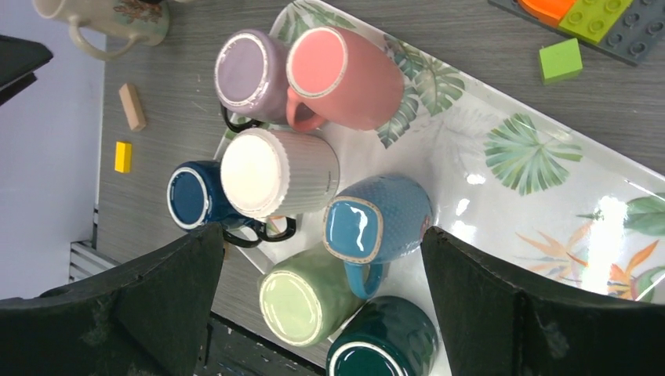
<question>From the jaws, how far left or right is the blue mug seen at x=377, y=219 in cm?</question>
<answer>Right 3.9 cm</answer>
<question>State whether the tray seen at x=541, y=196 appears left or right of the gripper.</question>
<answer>Right</answer>
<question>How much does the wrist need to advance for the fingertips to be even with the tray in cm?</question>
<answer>Roughly 9.9 cm</answer>
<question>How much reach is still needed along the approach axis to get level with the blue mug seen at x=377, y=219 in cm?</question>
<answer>Roughly 6.1 cm</answer>
